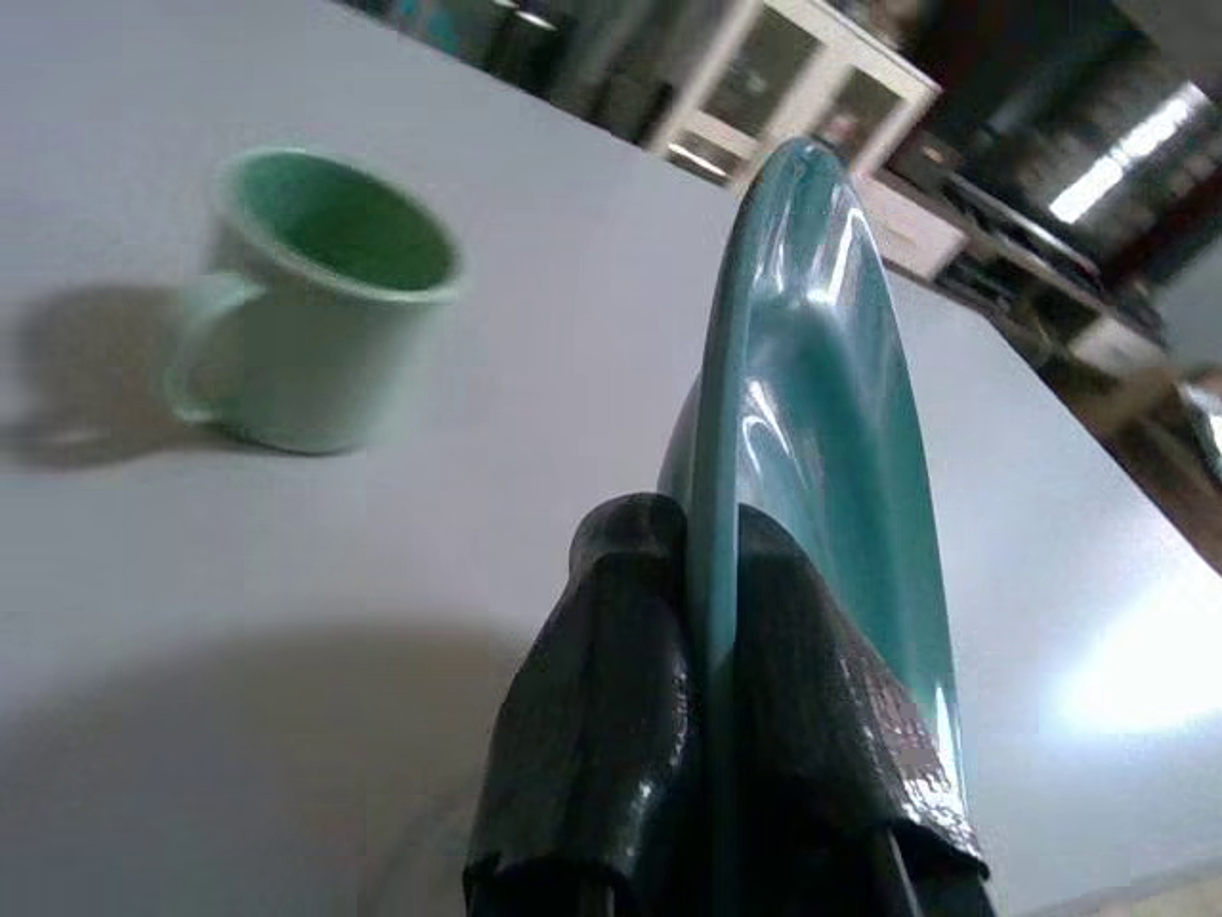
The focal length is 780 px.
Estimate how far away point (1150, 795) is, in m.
0.416
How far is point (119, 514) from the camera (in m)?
0.225
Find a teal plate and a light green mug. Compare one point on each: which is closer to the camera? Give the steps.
Teal plate: pixel (812, 381), depth ≈ 20.0 cm
Light green mug: pixel (323, 302), depth ≈ 23.6 cm
Compare the depths: 20.0 < 23.6
Closer to the camera: teal plate
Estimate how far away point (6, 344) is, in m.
0.242
